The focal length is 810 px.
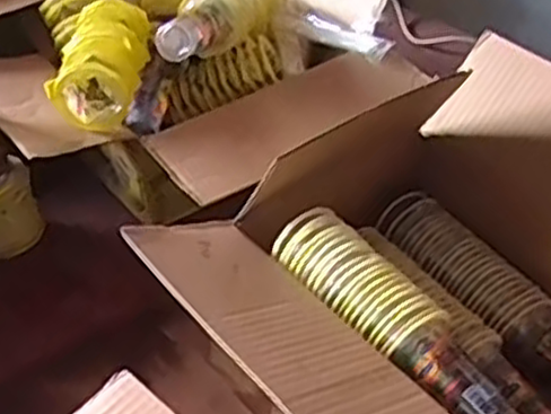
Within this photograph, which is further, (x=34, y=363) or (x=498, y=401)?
(x=34, y=363)

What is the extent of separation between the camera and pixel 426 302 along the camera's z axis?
641 mm

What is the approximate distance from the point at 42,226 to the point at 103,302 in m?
0.147

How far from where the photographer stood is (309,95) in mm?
905

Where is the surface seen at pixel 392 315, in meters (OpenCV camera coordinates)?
(0.093, 0.086, 0.647)

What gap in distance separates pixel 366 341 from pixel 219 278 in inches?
4.86

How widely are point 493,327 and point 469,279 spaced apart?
0.171 feet

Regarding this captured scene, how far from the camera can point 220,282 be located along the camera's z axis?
24.54 inches

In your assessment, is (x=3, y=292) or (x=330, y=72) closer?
(x=3, y=292)

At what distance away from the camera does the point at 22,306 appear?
32.19 inches

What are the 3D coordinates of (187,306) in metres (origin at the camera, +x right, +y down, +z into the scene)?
(-0.064, 0.073, 0.591)

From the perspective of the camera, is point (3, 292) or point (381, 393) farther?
point (3, 292)

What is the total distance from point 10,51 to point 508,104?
0.615 m

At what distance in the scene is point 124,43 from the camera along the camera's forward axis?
850 mm

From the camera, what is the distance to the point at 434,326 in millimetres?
633

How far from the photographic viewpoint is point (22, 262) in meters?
0.849

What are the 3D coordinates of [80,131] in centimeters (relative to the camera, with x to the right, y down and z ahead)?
(-20.1, -7.8, 83.9)

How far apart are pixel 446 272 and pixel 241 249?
0.226m

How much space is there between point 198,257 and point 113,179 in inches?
13.90

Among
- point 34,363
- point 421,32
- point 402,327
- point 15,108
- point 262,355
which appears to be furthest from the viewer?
point 421,32

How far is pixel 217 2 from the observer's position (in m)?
0.918

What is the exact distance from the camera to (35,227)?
0.906 metres

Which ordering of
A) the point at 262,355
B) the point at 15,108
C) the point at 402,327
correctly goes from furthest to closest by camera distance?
1. the point at 15,108
2. the point at 402,327
3. the point at 262,355
